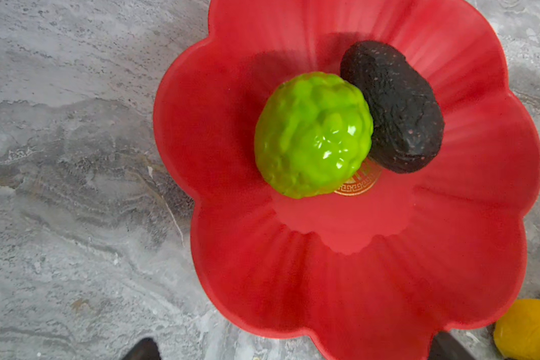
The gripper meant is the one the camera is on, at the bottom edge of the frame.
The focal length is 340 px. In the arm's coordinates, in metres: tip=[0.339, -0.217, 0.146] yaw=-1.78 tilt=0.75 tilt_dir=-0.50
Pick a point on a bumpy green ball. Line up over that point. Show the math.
Bumpy green ball: pixel (312, 142)
Going straight down, the gripper lands at: (249, 308)
Error right in the image: about 0.026 m
Error up in the image: about 0.075 m
Image right, in the arm's axes = (cos(yaw), sin(yaw)) = (cos(-1.78), sin(-1.78)) = (-0.208, -0.978)
Image up, in the arm's axes = (-sin(yaw), cos(yaw)) = (0.978, -0.208)
Move = error right * image right + error up * image up = 0.026 * (-0.208, -0.978) + 0.075 * (0.978, -0.208) = (0.068, -0.041) m
New position = tip + move = (0.339, -0.217) + (0.068, -0.041) = (0.407, -0.258) m
Length of the move = sqrt(0.068^2 + (-0.041)^2) = 0.079 m
Lined up before the move (within 0.02 m)? 0.079 >= 0.02, so no
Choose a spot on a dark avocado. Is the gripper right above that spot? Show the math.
Dark avocado: pixel (406, 115)
Going straight down, the gripper lands at: (249, 308)
Error right in the image: about 0.091 m
Error up in the image: about 0.099 m
Image right, in the arm's axes = (cos(yaw), sin(yaw)) = (cos(-1.78), sin(-1.78)) = (-0.208, -0.978)
Image up, in the arm's axes = (-sin(yaw), cos(yaw)) = (0.978, -0.208)
Move = error right * image right + error up * image up = 0.091 * (-0.208, -0.978) + 0.099 * (0.978, -0.208) = (0.078, -0.110) m
New position = tip + move = (0.339, -0.217) + (0.078, -0.110) = (0.417, -0.327) m
Length of the move = sqrt(0.078^2 + (-0.110)^2) = 0.135 m
Lined up (within 0.02 m)? 0.135 >= 0.02, so no
